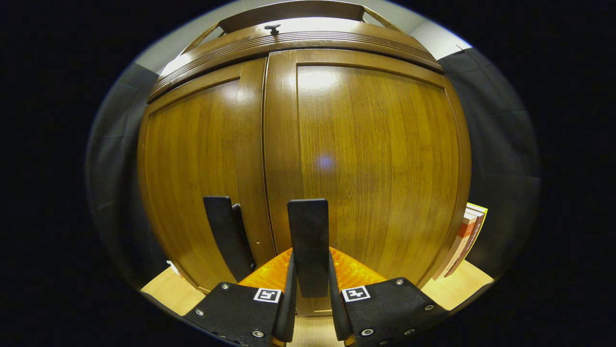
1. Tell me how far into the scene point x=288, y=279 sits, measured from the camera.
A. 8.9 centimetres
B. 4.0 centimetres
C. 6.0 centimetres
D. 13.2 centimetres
A
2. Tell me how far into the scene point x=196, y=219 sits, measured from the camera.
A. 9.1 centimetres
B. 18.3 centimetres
B
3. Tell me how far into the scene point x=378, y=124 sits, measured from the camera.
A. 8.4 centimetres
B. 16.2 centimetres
B
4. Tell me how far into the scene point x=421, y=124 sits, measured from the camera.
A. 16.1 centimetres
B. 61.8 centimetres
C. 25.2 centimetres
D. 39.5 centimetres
A
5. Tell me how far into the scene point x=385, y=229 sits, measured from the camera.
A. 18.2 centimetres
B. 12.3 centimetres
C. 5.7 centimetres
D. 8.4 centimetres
A
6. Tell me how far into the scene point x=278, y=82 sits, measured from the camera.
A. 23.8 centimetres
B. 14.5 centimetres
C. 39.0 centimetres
B
